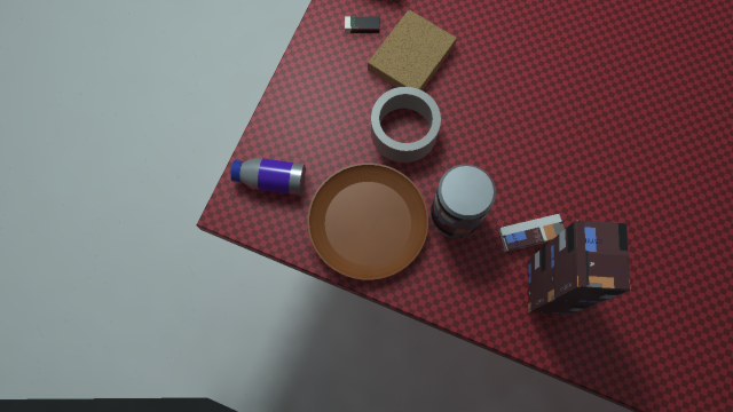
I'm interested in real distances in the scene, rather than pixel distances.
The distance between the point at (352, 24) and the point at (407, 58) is 10.7 cm.
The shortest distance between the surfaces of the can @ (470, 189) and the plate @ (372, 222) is 0.5 cm.
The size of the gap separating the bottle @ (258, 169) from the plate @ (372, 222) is 1.8 cm.
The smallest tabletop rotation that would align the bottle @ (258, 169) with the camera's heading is 82 degrees.
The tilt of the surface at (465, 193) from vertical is 90 degrees.
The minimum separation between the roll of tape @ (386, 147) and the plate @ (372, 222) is 1.8 cm.
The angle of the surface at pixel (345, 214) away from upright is 90 degrees.
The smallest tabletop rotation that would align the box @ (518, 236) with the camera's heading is 76 degrees.
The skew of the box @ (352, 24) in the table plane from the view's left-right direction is 0 degrees.
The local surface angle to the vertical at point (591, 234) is 90 degrees.
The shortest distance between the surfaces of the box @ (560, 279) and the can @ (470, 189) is 8.2 cm.
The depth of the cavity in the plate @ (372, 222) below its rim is 1.5 cm.
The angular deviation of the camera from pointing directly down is 16 degrees.
